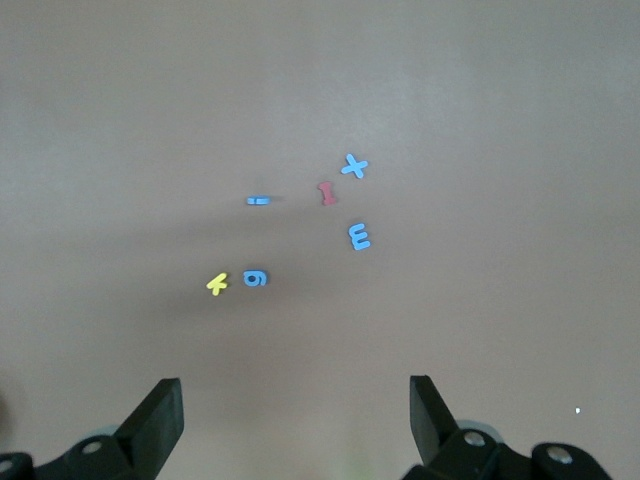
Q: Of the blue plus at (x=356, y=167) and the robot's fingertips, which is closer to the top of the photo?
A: The blue plus at (x=356, y=167)
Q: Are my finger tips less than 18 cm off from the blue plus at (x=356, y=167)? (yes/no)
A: No
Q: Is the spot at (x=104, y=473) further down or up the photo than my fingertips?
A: Down
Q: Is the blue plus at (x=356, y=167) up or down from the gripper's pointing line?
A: Up
